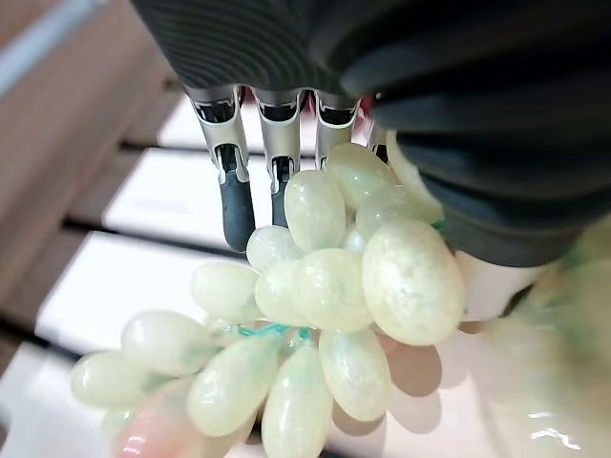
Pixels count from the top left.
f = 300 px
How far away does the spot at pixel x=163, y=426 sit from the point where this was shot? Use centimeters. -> 11.0 cm
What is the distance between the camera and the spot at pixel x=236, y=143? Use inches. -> 4.9 in
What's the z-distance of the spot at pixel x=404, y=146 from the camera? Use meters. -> 0.064 m
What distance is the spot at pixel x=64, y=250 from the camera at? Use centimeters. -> 19.4 cm
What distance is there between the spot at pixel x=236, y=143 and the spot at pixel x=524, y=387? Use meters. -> 0.154 m
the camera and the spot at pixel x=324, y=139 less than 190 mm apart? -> yes
